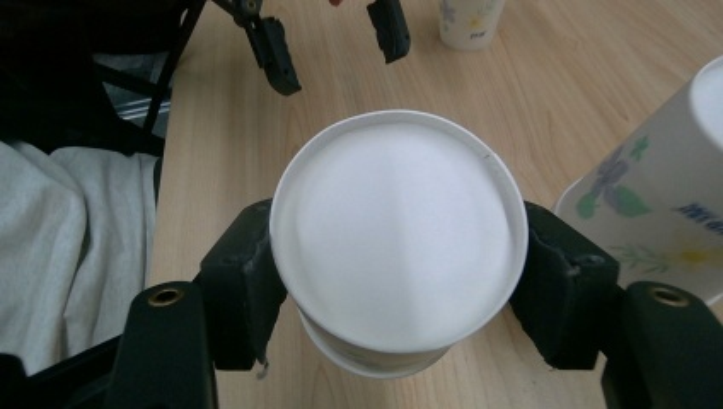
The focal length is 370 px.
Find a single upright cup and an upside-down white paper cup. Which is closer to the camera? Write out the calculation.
Single upright cup: pixel (471, 21), depth ≈ 33.7 cm
Upside-down white paper cup: pixel (396, 230), depth ≈ 8.2 cm
Comparison: 8.2 < 33.7
Answer: upside-down white paper cup
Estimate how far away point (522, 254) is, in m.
0.076
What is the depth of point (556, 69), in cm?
34.6
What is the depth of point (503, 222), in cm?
8.2
